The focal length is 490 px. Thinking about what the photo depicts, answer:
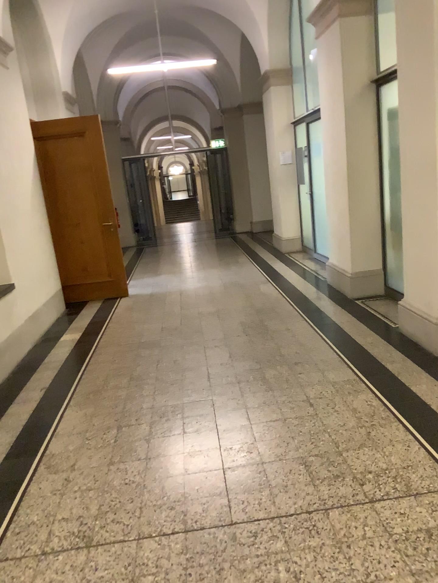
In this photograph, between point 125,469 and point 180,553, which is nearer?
point 180,553

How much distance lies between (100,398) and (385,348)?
2.17 metres

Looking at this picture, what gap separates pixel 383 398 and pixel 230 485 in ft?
3.87

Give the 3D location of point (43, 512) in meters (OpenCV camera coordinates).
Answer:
(-0.83, 1.05, 2.28)

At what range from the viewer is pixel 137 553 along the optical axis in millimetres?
1959

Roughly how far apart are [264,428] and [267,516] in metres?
0.73

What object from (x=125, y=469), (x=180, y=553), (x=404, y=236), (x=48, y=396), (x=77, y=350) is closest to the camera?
(x=180, y=553)

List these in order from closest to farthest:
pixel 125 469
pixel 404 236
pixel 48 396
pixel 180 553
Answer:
pixel 180 553
pixel 125 469
pixel 48 396
pixel 404 236

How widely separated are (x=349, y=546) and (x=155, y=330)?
3.27 metres

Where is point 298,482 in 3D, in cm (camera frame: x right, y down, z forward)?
(37, 91, 227)

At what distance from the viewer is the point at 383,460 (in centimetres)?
238

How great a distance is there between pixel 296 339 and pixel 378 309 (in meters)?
0.96

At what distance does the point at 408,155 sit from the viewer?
3.59 meters

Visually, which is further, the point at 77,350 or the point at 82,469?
the point at 77,350

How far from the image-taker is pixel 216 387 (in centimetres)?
341

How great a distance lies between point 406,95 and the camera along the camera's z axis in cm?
348

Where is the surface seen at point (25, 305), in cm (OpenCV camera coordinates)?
(-188, 15, 468)

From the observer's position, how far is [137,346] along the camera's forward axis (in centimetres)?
445

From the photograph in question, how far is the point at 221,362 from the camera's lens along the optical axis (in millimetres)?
3875

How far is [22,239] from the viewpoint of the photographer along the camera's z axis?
4.82 metres

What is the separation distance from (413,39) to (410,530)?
306 cm

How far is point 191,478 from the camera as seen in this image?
2.40 m
